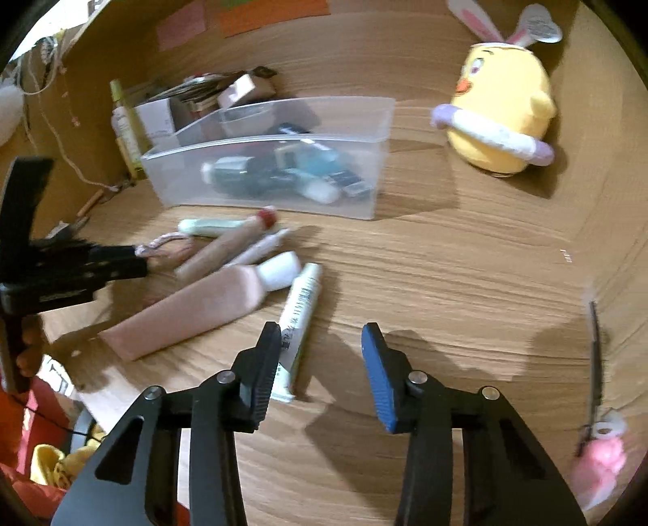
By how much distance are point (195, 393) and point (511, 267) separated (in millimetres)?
211

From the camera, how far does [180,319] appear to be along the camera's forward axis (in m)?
0.14

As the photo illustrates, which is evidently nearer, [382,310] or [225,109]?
[382,310]

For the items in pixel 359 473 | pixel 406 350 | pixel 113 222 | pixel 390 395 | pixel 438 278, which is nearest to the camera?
pixel 390 395

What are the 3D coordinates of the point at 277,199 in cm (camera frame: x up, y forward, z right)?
(6.2, 21.7, -3.8)

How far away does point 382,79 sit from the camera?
0.30 metres

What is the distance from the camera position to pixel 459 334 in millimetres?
128

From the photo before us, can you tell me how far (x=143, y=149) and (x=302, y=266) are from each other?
418 mm

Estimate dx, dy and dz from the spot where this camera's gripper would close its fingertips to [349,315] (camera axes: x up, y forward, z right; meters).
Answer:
(0.008, 0.019, 0.017)

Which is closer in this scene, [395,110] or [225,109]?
[225,109]

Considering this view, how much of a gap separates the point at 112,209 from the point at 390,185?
44.3cm

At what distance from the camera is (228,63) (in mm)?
334

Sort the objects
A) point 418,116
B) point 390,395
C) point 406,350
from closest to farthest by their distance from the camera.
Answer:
point 390,395, point 406,350, point 418,116

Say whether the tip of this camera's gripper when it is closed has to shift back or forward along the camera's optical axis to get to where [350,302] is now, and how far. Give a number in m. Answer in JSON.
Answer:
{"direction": "forward", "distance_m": 0.025}

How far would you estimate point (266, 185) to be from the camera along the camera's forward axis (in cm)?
20.7

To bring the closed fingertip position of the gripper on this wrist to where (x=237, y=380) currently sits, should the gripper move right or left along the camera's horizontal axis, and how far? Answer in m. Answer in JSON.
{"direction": "left", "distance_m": 0.027}

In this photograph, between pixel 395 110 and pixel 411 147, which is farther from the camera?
pixel 395 110

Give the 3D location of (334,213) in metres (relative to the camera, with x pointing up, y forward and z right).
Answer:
(0.047, 0.210, 0.013)

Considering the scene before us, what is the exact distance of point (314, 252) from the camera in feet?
0.61

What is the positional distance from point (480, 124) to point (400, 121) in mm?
205

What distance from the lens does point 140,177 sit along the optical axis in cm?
37.8

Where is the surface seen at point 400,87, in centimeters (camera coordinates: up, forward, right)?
(28.7, 30.5, 12.8)

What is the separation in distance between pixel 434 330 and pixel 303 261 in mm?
102

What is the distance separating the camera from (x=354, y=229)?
0.653 feet

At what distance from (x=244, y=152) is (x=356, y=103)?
16.7 cm

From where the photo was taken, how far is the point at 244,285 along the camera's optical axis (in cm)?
14.4

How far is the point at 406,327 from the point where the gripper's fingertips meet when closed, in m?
0.05
